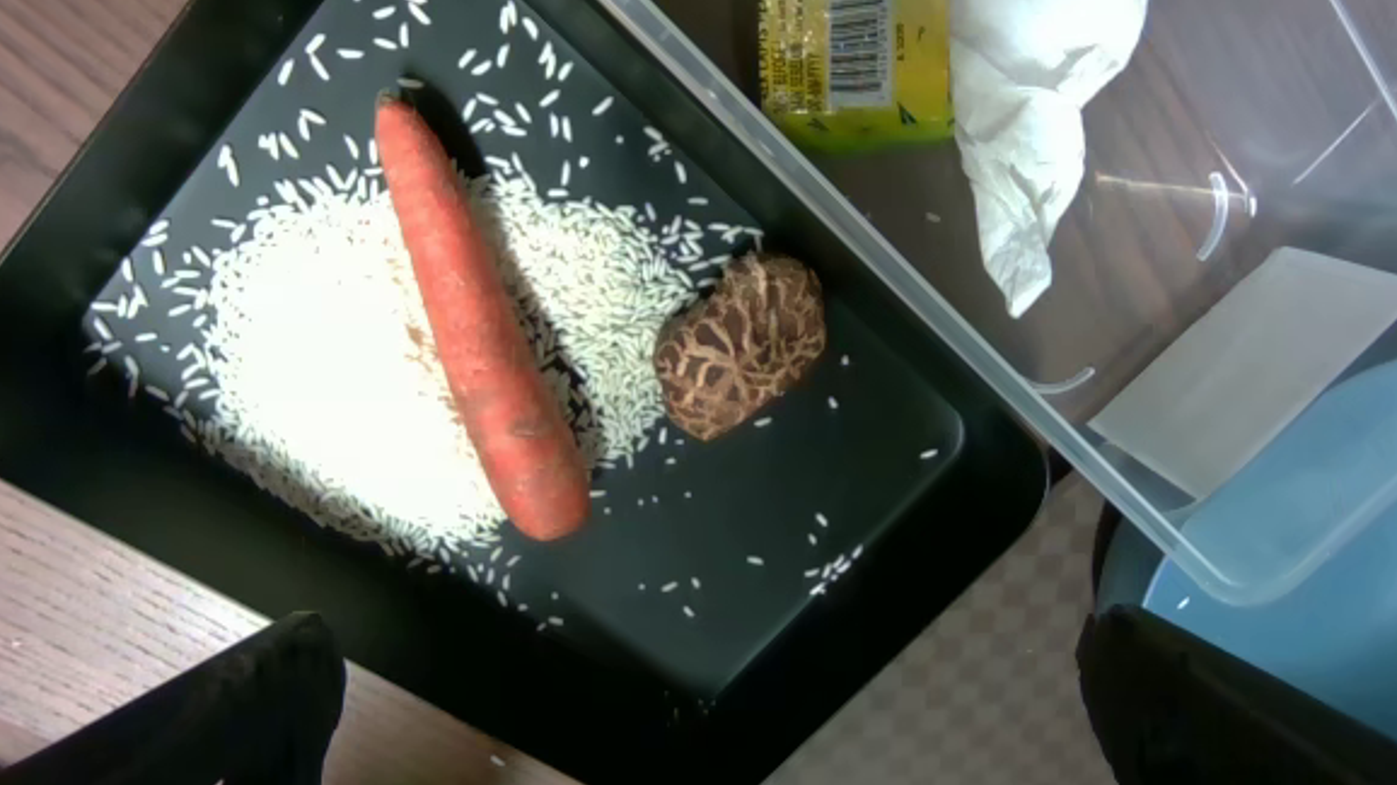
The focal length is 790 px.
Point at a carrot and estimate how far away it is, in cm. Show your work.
Location: (479, 322)
Opposite edges: (377, 105), (563, 535)
Size in pixels = √((563 − 377)² + (535 − 105)²) = 469 px
Real size ≈ 13.4 cm
Depth = focal length × real size ÷ size in pixels = 790 × 13.4 ÷ 469 = 22.6 cm
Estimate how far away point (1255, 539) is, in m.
0.219
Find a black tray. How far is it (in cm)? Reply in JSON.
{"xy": [80, 421], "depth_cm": 22.7}
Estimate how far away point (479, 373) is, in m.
0.224
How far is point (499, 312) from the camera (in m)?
0.225
